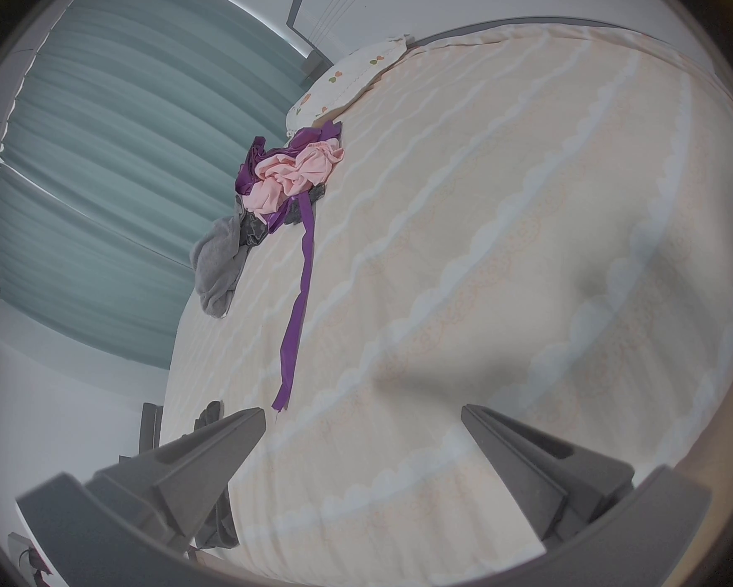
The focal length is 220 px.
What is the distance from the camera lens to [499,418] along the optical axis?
0.067 m

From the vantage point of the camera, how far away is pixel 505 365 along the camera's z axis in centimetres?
9.4

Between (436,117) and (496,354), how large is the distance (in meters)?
0.269

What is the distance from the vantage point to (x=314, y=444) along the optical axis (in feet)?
0.478

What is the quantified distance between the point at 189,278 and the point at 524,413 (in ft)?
6.933

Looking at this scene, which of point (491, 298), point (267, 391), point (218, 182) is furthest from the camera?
point (218, 182)

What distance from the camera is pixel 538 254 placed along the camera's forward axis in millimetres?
101

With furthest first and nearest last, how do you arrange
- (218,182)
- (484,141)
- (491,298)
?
(218,182) > (484,141) > (491,298)

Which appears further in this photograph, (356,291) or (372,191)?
(372,191)

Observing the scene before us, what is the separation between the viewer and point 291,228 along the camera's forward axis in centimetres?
35.0

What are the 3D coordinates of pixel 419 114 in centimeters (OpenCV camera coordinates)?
(7.3, -24.1, 24.0)

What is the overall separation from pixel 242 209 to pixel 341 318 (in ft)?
1.530

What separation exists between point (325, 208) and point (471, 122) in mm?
206

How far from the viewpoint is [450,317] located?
0.402 feet

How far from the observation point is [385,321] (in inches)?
6.01

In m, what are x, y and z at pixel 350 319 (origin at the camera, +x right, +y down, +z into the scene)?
(-0.013, 0.021, 0.176)

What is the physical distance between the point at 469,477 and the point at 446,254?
13.2 cm

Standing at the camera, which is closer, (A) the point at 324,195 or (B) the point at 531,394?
(B) the point at 531,394

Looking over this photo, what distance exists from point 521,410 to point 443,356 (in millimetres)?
50

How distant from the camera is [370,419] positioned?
0.128 metres

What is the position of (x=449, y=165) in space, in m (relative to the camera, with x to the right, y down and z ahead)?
(0.073, -0.113, 0.170)

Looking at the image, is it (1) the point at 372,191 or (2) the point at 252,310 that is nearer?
(1) the point at 372,191

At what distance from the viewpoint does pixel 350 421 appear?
136 millimetres
